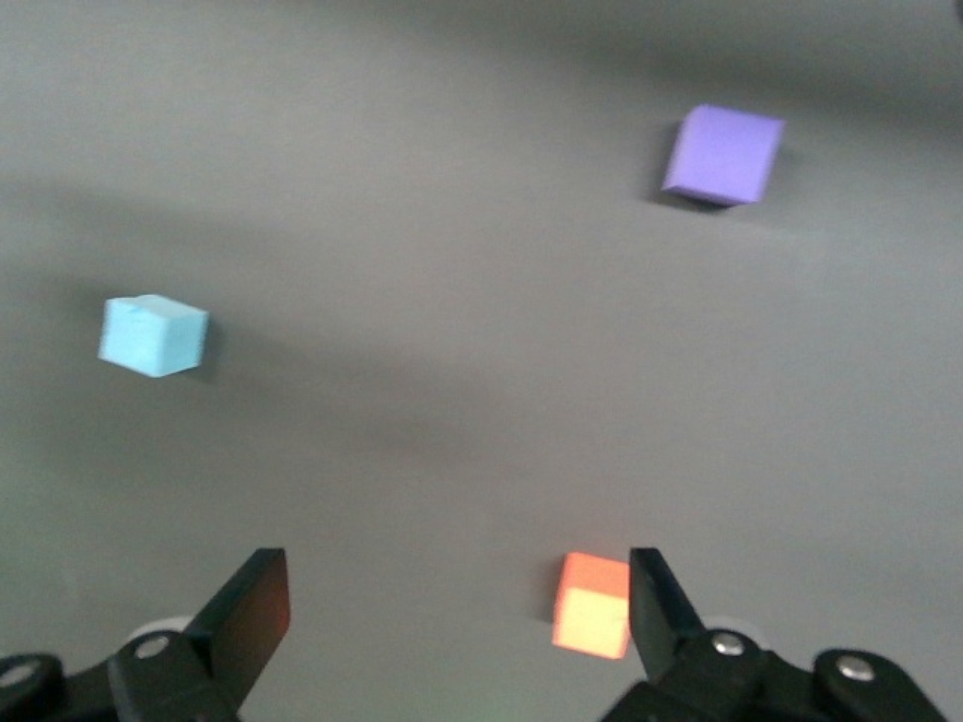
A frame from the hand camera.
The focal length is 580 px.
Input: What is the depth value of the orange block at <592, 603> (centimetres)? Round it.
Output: 53
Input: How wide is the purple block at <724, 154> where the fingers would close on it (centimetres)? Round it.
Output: 8
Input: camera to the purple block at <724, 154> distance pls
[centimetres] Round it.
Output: 44
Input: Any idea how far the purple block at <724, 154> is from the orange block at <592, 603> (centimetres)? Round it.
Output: 40
